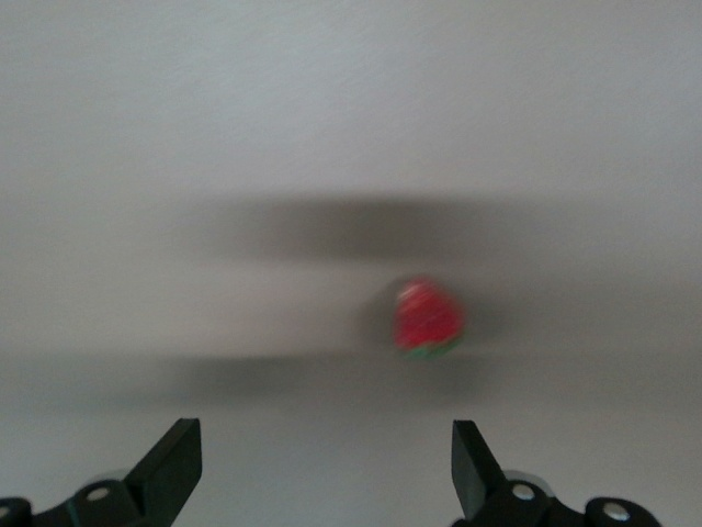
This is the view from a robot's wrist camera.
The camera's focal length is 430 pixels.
Required end-effector translation to the red strawberry?
1. left by 4 cm, down by 4 cm and forward by 3 cm
2. right by 4 cm, up by 4 cm and forward by 3 cm
3. left by 4 cm, up by 4 cm and forward by 3 cm
4. right by 4 cm, down by 4 cm and forward by 3 cm
2. right by 4 cm, up by 4 cm and forward by 3 cm

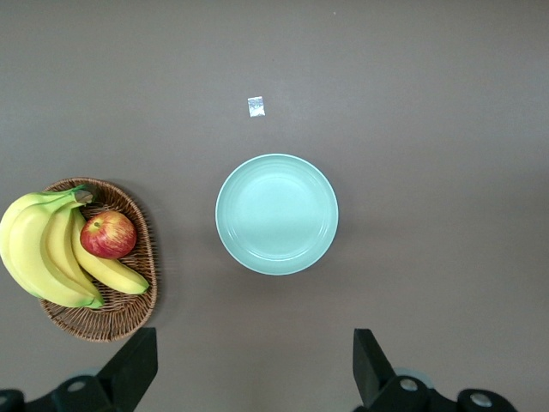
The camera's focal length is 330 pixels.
Required end-effector translation to the small pale scrap?
1. left by 2 cm, up by 19 cm and forward by 39 cm
2. right by 2 cm, down by 19 cm and forward by 39 cm
3. left by 2 cm, down by 19 cm and forward by 39 cm
4. right by 2 cm, up by 19 cm and forward by 39 cm
1. left by 2 cm, up by 19 cm and forward by 39 cm

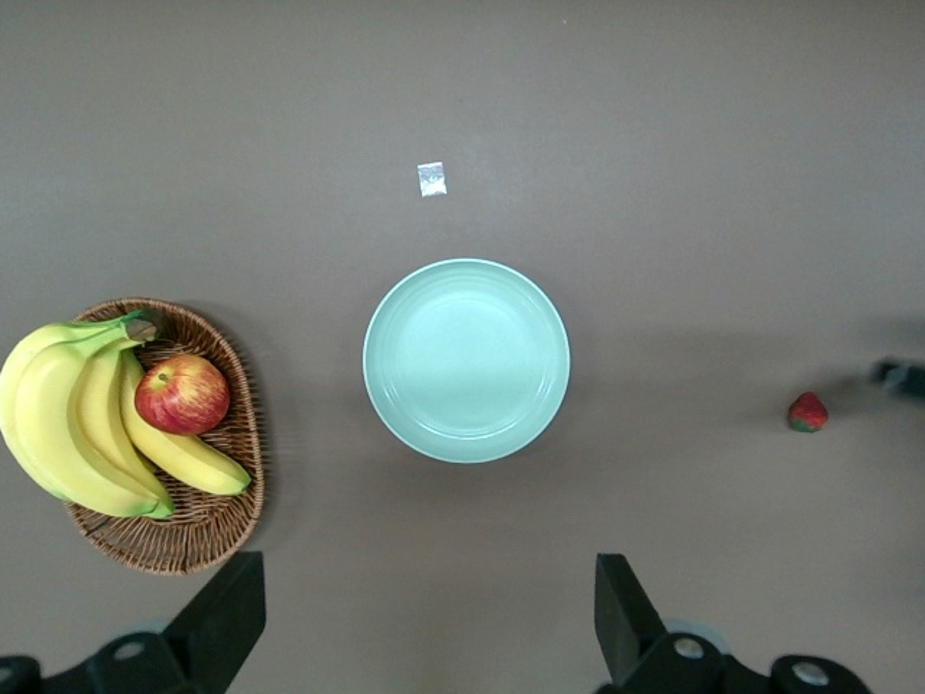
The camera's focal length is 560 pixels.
Required end-effector translation to the mint-green plate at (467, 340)?
1. right by 1 cm, down by 4 cm and forward by 39 cm
2. right by 1 cm, up by 4 cm and forward by 39 cm
2. right by 1 cm, up by 4 cm and forward by 39 cm

